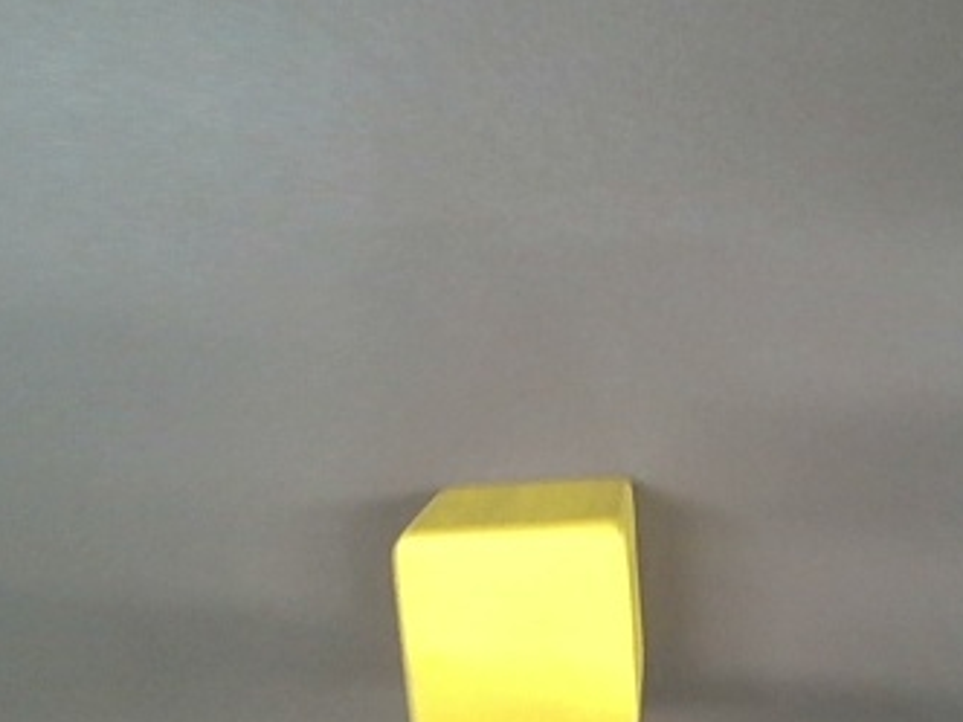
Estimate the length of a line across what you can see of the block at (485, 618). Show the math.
Real span ≈ 5.2 cm
Edge pixels: (398, 624), (641, 610)
Span in pixels = √((641 − 398)² + (624 − 610)²) = 243 px
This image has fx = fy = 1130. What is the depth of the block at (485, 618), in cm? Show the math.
Depth = focal length × real span ÷ span in pixels = 1130 × 5.2 ÷ 243 = 24.2 cm
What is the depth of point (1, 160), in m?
0.269
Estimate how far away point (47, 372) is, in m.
0.278
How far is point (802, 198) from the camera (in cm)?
26.8
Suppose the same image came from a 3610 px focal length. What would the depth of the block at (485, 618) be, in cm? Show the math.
Depth = focal length × real span ÷ span in pixels = 3610 × 5.2 ÷ 243 = 77.3 cm
